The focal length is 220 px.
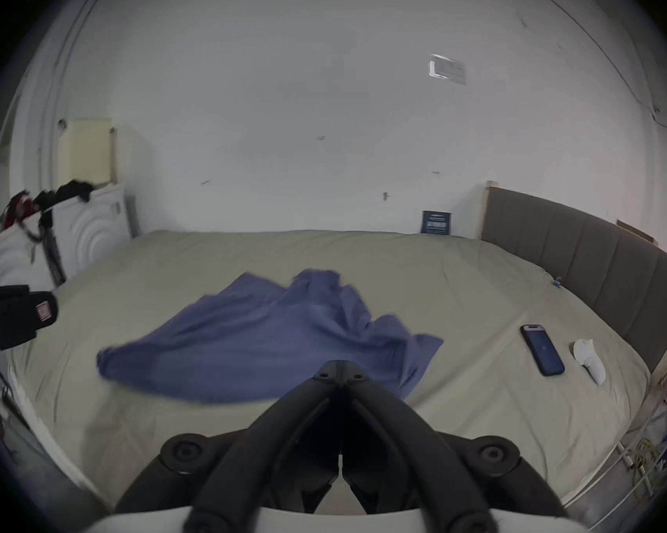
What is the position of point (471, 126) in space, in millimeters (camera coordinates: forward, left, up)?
(916, -760, 788)

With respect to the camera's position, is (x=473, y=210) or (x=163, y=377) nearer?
(x=163, y=377)

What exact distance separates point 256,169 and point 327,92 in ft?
1.758

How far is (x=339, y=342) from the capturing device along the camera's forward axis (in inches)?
14.46

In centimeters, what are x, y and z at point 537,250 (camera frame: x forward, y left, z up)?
(64.5, -82.9, 6.6)

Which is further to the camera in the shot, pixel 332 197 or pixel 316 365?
pixel 332 197

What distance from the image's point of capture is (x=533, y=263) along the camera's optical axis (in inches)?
26.08

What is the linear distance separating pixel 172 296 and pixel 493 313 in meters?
0.825

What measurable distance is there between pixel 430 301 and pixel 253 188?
0.999 metres

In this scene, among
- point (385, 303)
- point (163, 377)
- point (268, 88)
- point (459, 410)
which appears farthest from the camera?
point (268, 88)

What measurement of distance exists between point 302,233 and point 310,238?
8.3 centimetres

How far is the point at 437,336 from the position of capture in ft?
1.303

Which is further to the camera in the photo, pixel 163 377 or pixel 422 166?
pixel 422 166

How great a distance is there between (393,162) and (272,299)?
36.25 inches

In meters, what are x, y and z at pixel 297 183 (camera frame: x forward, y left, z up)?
(1.066, 0.185, 0.420)

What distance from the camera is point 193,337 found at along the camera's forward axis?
14.37 inches

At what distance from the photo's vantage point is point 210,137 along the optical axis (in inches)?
37.14

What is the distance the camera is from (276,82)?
0.842 metres

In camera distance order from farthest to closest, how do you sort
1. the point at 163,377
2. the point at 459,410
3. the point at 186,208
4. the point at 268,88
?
the point at 186,208 > the point at 268,88 > the point at 163,377 > the point at 459,410

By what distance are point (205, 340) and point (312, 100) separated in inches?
43.45

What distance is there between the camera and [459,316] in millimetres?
447

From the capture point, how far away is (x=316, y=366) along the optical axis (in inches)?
13.20

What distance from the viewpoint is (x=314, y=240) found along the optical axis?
92.8 cm
